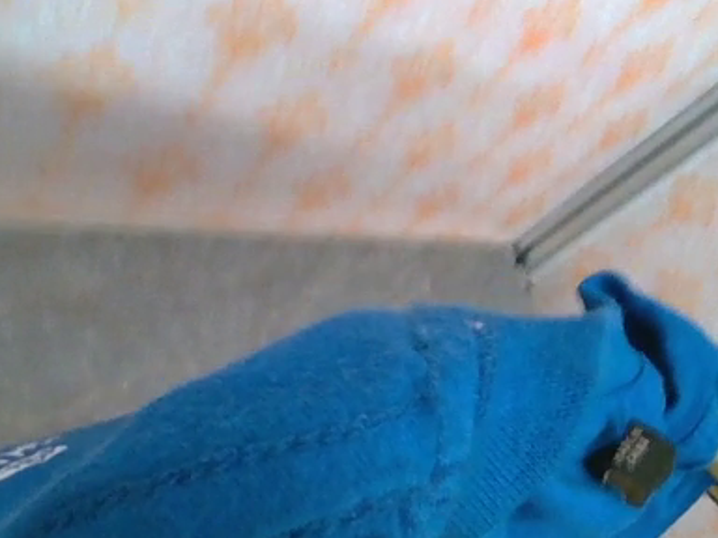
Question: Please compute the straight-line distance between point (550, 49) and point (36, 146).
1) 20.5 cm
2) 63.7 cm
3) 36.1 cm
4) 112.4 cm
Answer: 3)

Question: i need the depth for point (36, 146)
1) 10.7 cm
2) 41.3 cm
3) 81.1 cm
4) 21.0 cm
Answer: 2)

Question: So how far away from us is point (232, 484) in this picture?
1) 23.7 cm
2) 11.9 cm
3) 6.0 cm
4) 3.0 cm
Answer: 3)

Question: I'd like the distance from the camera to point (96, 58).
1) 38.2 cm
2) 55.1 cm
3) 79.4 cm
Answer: 1)

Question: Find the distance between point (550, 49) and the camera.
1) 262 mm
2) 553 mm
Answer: 2)

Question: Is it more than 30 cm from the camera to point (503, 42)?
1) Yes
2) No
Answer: 1)

